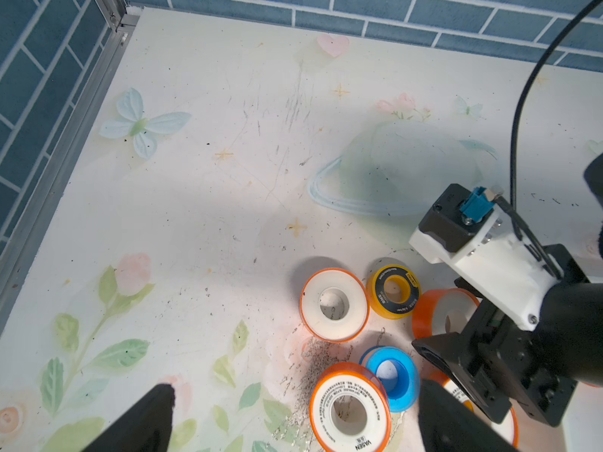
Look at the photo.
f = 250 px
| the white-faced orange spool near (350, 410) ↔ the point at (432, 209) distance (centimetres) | 19.8 |
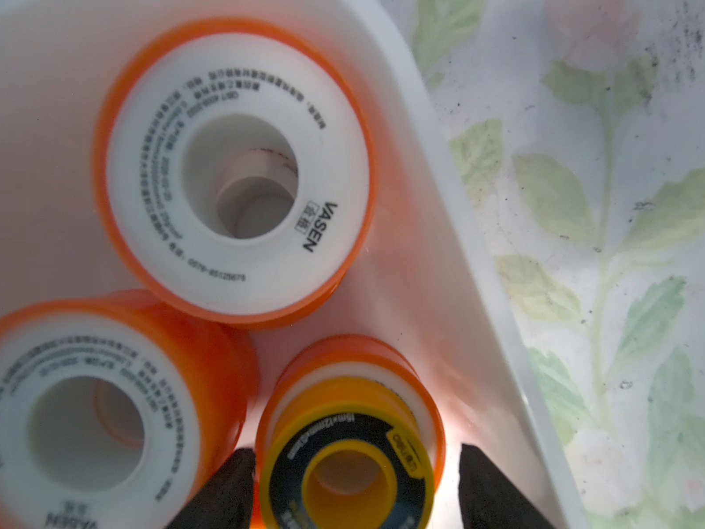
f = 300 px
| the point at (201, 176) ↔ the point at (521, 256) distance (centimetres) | 13.0 |
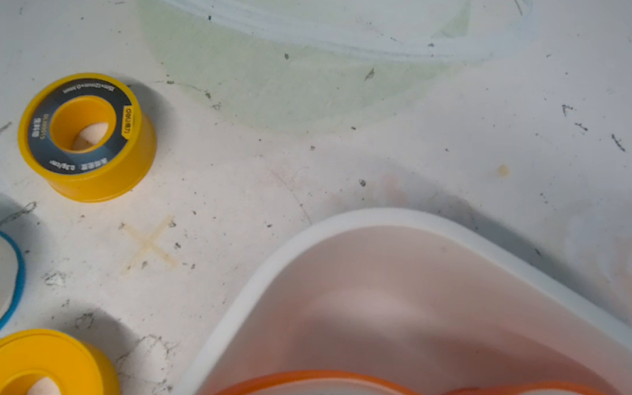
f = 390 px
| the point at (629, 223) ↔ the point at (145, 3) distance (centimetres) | 28.7 |
